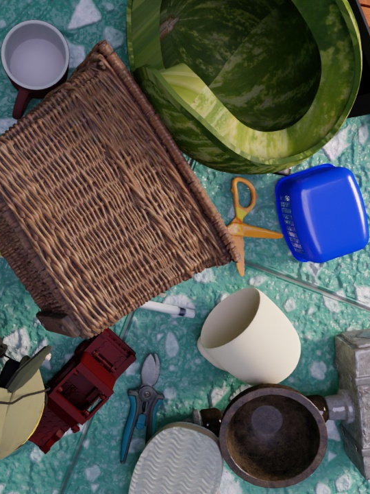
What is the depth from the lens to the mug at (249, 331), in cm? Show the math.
Edge pixels: (215, 306), (289, 375)
Actual size across the line of sight ≈ 12.5 cm
Size in the image = √((289 - 215)² + (375 - 306)²) = 101 px
Focal length ≈ 630 px
Distance from the camera = focal length × actual size / size in the image = 630 × 12.5 / 101 = 78.0 cm
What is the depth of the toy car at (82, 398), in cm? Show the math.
Edge pixels: (121, 339), (33, 443)
Actual size across the line of sight ≈ 16.7 cm
Size in the image = √((121 - 33)² + (443 - 339)²) = 136 px
Distance from the camera = focal length × actual size / size in the image = 630 × 16.7 / 136 = 77.4 cm
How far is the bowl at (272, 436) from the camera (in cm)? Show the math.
Edge pixels: (217, 434), (327, 434)
Actual size across the line of sight ≈ 12.9 cm
Size in the image = 327 - 217 = 110 px
Distance from the camera = focal length × actual size / size in the image = 630 × 12.9 / 110 = 73.9 cm
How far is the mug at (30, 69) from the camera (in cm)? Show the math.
Edge pixels: (20, 22), (20, 118)
Actual size across the line of sight ≈ 10.8 cm
Size in the image = 118 - 22 = 96 px
Distance from the camera = focal length × actual size / size in the image = 630 × 10.8 / 96 = 70.9 cm
